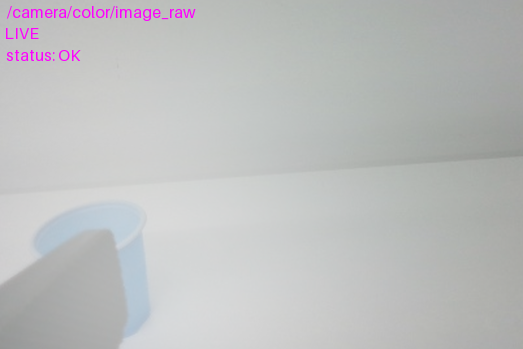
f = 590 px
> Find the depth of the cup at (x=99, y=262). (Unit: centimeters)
11.0 cm
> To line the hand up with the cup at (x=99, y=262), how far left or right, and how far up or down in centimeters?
Left 4.9 cm and up 0.8 cm
